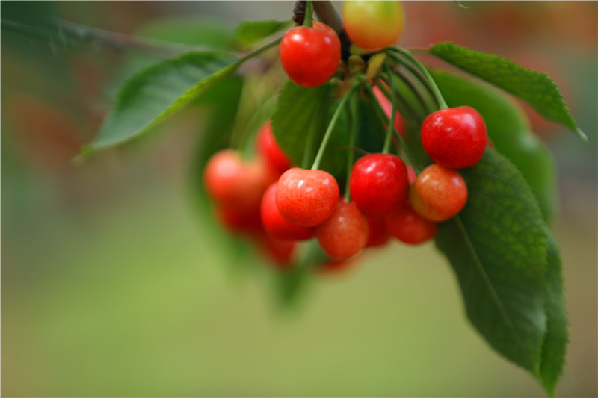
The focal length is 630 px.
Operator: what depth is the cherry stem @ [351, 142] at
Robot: around 8.1 in
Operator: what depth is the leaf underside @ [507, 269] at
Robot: around 7.9 in
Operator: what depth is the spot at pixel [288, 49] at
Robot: around 7.2 in
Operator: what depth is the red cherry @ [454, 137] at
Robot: around 7.0 in
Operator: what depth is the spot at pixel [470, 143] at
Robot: around 7.0 in
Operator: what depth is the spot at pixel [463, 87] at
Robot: around 8.8 in
